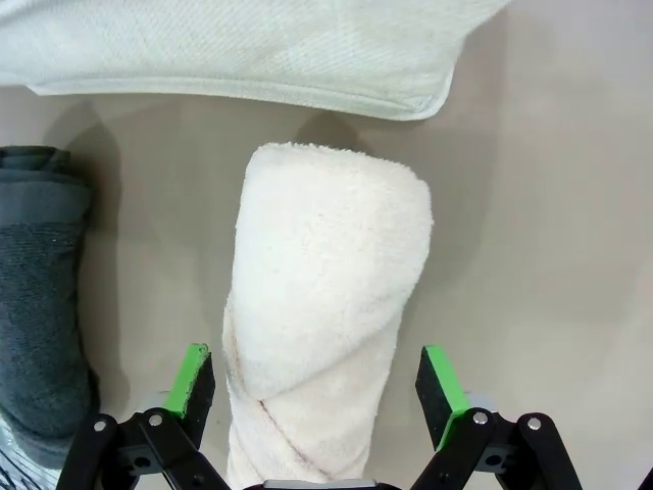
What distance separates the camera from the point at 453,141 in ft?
0.565

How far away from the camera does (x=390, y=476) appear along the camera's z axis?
215 millimetres

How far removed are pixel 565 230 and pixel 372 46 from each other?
0.151 metres

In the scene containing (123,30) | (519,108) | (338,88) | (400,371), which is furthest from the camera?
(400,371)

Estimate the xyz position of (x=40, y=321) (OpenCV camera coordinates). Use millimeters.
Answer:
(-151, 36, 150)

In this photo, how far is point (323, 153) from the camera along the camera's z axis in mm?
114

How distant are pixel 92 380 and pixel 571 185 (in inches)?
12.66

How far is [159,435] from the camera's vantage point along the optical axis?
80mm

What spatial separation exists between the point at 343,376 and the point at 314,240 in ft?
0.169

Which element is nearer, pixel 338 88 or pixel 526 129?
pixel 338 88

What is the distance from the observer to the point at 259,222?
11.6 cm

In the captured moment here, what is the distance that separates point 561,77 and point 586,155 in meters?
0.046

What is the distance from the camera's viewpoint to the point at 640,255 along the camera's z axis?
172mm

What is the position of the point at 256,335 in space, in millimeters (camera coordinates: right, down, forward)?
(-24, 28, 120)

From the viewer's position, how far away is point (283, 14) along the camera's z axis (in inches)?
3.26

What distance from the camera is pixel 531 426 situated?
8.3 centimetres

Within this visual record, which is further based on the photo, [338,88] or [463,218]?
[463,218]

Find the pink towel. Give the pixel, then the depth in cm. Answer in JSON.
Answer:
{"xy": [327, 307], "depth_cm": 11.6}
